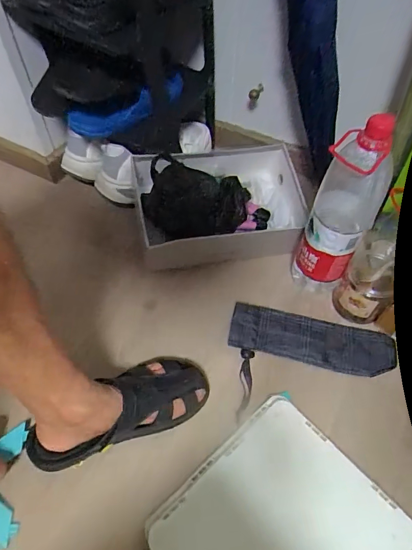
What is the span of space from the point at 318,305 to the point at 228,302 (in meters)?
0.157

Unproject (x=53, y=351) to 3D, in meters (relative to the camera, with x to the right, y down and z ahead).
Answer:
(-0.162, 0.082, 0.417)

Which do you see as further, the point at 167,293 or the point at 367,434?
the point at 167,293

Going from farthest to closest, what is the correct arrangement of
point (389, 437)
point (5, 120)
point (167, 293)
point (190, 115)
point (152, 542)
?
point (190, 115), point (5, 120), point (167, 293), point (389, 437), point (152, 542)

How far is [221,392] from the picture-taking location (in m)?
0.597

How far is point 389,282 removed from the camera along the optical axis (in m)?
0.675

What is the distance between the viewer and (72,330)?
24.88 inches

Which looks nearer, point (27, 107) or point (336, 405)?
point (336, 405)

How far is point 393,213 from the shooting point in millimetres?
666

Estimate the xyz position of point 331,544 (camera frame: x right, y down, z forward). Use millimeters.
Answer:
(153, 328, 478)

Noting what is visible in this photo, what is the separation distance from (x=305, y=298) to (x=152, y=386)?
30.5cm

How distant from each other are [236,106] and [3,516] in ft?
2.589

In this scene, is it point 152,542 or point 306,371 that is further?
point 306,371

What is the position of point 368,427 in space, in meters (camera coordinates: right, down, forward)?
(0.226, 0.212, 0.544)

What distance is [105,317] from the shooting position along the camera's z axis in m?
0.650

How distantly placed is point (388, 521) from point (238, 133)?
72.9cm

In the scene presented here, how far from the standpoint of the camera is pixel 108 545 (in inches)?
18.81

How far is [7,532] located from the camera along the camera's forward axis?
1.584 feet

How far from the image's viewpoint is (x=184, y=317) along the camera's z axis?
652 millimetres

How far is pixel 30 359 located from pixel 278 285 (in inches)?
16.85

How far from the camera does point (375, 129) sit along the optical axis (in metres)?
0.454

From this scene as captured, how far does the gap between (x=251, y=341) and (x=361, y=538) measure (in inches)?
11.12

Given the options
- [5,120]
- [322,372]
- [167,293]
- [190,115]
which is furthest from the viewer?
[190,115]
